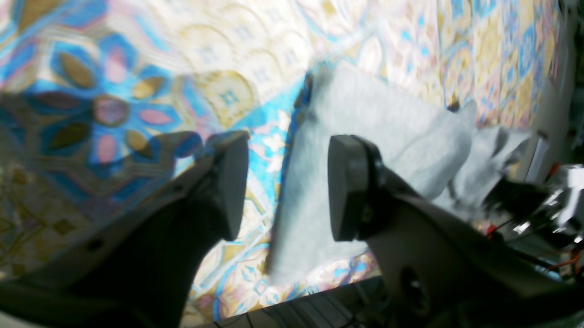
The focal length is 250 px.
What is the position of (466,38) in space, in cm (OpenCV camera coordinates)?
(22.7, -17.2, 32.8)

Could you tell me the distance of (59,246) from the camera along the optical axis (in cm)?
13.2

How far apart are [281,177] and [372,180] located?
0.129 metres

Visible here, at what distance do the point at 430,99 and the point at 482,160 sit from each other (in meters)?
0.197

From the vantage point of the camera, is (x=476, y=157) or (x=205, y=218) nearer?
(x=205, y=218)

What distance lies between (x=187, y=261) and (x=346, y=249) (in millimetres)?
220

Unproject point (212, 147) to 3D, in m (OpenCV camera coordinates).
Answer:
(-0.057, -0.013, 0.167)

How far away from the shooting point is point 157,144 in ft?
0.485

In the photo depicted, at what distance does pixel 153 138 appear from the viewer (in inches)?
5.73

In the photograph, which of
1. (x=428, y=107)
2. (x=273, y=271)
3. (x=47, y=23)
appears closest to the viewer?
(x=47, y=23)

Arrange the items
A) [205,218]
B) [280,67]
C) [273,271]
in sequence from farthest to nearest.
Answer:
[273,271] > [280,67] > [205,218]

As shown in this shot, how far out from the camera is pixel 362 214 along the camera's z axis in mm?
91

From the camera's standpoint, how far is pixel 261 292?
226 millimetres

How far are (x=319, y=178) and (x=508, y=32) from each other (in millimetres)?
443

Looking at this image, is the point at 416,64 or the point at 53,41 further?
the point at 416,64

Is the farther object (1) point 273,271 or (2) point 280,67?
(1) point 273,271

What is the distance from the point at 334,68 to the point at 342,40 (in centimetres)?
2.4

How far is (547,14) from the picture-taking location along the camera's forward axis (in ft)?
1.595

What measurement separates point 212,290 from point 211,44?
0.585 feet

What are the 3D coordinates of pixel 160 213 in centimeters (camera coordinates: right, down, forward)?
(-3.8, 1.3, 6.9)

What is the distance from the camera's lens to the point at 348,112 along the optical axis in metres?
0.224

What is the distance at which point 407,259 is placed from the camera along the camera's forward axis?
0.245ft

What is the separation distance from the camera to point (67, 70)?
11.6 cm
